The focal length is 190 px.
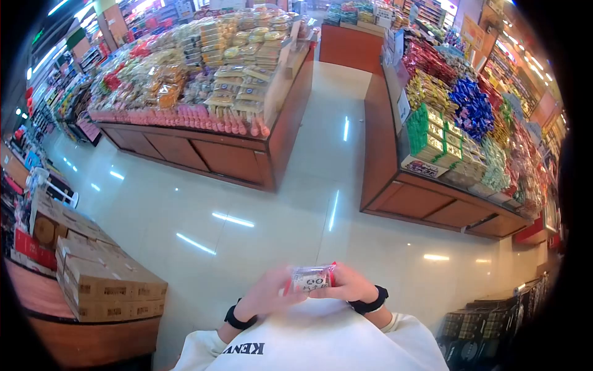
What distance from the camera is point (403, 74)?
95.5 cm

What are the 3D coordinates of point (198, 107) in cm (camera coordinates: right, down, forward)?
(-45.5, -39.9, 89.3)

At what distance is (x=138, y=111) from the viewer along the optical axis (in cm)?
103.1

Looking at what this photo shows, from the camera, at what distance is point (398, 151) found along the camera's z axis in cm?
94.8

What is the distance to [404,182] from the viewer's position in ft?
3.284

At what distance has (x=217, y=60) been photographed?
2.804 feet

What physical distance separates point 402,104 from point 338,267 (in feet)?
3.736

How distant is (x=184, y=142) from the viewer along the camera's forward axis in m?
1.379

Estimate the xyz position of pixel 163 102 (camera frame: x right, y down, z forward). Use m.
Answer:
(-0.740, -0.484, 0.922)

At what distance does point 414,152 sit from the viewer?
77.5 cm

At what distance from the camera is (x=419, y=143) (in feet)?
2.458

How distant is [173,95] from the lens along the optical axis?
89.1 cm

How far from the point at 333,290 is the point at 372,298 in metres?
0.088

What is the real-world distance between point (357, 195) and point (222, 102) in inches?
54.63

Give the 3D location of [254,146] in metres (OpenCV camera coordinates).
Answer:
(-0.169, -0.203, 1.067)
